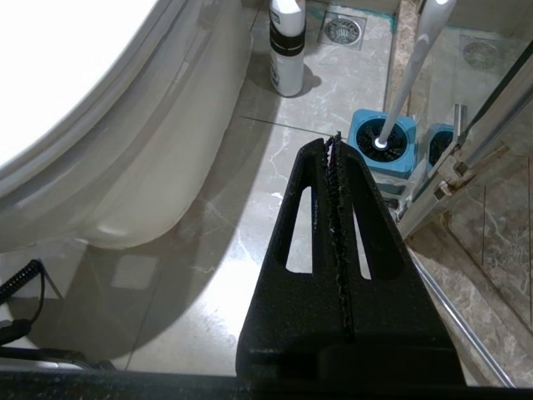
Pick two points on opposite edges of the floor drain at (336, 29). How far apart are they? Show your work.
Physical size: about 7.7 cm
Edge pixels: (324, 26), (359, 35)
Size in pixels = sqrt((359 - 324)^2 + (35 - 26)^2) = 36 px
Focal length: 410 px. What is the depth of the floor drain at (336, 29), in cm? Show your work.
Depth = focal length * physical size / size in pixels = 410 * 7.7 / 36 = 87.7 cm
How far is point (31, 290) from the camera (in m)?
0.68
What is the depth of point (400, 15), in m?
0.84
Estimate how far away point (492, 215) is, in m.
0.66
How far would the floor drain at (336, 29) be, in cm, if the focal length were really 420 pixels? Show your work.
Depth = focal length * physical size / size in pixels = 420 * 7.7 / 36 = 89.8 cm
